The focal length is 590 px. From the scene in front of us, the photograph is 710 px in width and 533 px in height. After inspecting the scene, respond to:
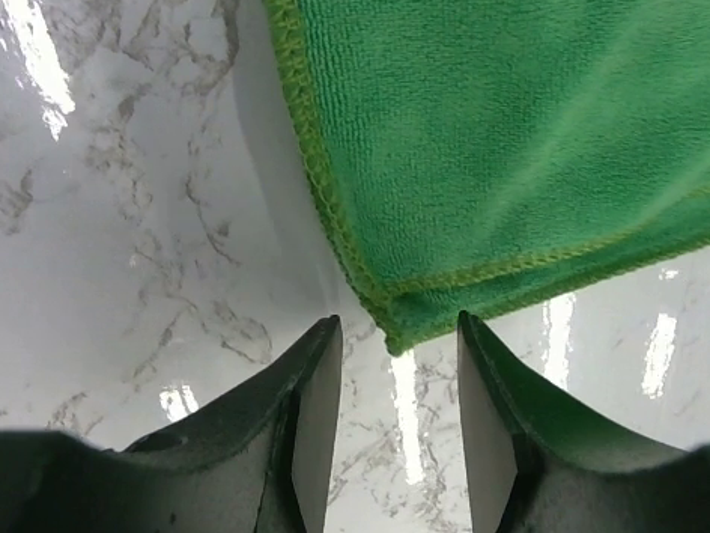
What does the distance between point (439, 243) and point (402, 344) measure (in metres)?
0.030

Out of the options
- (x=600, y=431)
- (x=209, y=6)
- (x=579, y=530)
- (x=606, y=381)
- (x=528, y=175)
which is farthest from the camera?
(x=606, y=381)

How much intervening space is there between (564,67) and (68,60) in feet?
0.336

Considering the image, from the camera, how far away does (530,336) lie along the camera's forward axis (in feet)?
0.600

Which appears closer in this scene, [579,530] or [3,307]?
[579,530]

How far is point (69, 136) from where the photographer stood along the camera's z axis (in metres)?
0.120

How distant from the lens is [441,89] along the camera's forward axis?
0.127 meters

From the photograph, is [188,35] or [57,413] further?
[57,413]

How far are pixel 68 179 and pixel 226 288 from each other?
0.137 ft

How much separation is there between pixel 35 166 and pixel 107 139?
15 millimetres

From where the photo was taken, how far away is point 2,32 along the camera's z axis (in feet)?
0.355

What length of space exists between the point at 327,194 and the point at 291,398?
5.1 centimetres

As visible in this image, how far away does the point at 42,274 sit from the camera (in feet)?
0.434

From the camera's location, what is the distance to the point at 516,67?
128 mm

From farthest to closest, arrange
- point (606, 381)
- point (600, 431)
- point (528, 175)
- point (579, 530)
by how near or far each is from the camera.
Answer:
point (606, 381) > point (528, 175) > point (600, 431) > point (579, 530)

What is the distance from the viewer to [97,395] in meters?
0.151

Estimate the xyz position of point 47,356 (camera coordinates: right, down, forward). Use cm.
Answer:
(-7.1, 2.1, 14.2)

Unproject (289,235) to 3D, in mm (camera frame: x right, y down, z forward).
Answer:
(-15, -7, 143)

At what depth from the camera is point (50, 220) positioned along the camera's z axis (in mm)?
127

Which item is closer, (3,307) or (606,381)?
(3,307)

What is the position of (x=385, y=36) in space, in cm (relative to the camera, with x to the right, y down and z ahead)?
(0.6, -4.7, 11.9)

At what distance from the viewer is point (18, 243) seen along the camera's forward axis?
0.419 ft

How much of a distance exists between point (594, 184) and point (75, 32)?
0.121 metres
